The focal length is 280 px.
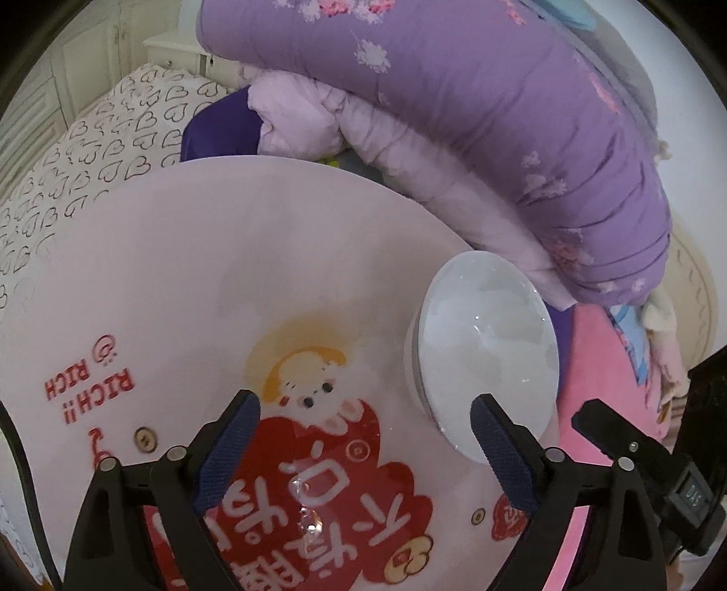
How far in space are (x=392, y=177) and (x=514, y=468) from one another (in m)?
0.62

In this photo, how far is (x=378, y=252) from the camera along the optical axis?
253 millimetres

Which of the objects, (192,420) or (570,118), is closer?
(192,420)

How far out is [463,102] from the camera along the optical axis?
0.981 feet

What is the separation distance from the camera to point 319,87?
38.4 centimetres

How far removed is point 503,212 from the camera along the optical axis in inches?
20.68

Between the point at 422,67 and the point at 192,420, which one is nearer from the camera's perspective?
the point at 192,420

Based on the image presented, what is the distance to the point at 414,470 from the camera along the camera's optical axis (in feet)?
0.69

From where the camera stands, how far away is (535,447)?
0.249 feet

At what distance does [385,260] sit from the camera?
25.3cm

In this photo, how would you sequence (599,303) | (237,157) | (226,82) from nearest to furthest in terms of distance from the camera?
(237,157), (599,303), (226,82)

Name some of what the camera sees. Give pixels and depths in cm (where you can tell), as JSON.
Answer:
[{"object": "bowl", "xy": [489, 350]}, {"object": "round table", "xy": [191, 254], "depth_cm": 19.4}]

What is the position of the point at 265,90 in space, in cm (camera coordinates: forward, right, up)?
(39.3, -17.4, 39.9)

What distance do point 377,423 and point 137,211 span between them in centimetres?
26.2

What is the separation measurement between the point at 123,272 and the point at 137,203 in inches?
2.58

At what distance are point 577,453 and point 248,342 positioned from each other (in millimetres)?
797

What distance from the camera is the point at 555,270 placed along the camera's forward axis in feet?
1.76

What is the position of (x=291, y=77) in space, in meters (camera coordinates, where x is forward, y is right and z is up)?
(0.368, -0.120, 0.398)
